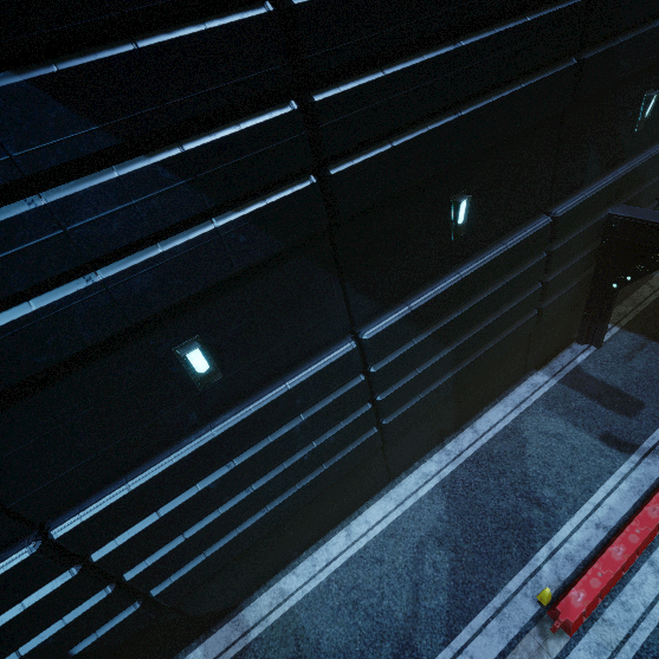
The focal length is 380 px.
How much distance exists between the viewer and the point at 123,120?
4006mm

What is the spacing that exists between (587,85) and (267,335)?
8129mm

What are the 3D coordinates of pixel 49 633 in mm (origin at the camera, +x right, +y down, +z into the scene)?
(-4808, 5224, 6362)

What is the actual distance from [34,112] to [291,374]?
4.91 m

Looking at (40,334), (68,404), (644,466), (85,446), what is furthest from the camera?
(644,466)

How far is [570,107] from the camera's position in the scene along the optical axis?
8118 mm

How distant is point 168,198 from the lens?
14.9 ft

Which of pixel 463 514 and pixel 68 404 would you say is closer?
pixel 68 404

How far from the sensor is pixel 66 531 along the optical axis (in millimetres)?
5678

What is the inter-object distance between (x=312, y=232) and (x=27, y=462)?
5.10 m

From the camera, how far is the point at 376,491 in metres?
10.9

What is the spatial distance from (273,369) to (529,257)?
6.98 m

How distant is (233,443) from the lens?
6.74m

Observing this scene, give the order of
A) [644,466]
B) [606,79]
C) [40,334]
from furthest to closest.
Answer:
[644,466] → [606,79] → [40,334]

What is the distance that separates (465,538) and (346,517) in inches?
126

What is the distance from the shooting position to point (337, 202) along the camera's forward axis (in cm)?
580

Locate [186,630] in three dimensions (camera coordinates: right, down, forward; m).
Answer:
(-3.39, 7.14, 8.76)

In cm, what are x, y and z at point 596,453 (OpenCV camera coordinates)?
(752, 350, 1043)

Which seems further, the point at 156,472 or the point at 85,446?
the point at 156,472

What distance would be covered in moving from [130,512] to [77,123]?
18.4 feet

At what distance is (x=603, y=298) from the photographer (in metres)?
12.2

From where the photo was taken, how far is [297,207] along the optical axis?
547 cm

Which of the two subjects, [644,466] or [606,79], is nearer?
[606,79]
